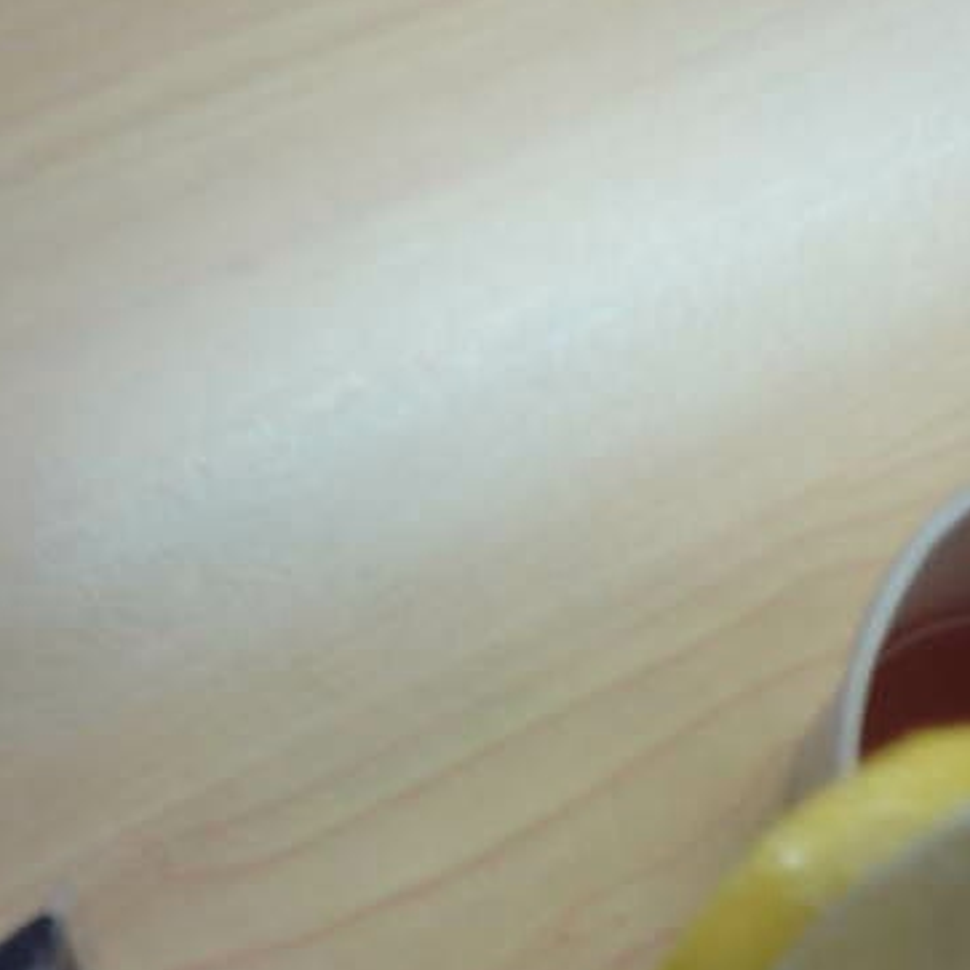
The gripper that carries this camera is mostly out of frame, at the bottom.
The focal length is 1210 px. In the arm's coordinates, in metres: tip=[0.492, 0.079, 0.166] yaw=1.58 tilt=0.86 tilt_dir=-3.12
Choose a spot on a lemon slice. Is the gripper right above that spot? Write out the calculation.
Lemon slice: pixel (888, 920)
Where the gripper would land: (607, 947)
Error right in the picture: about 0.028 m
Error up in the picture: about 0.004 m
Picture right, in the arm's axes = (cos(yaw), sin(yaw)) = (cos(1.58), sin(1.58)) = (-0.009, 1.000)
Picture up, in the arm's axes = (-sin(yaw), cos(yaw)) = (-1.000, -0.009)
Move = error right * picture right + error up * picture up = 0.028 * (-0.009, 1.000) + 0.004 * (-1.000, -0.009) = (-0.004, 0.028) m
Goal = tip + move = (0.492, 0.079) + (-0.004, 0.028) = (0.488, 0.107) m
Distance to move = sqrt((-0.004)^2 + 0.028^2) = 0.028 m
Lined up (within 0.02 m)? 0.028 >= 0.02, so no
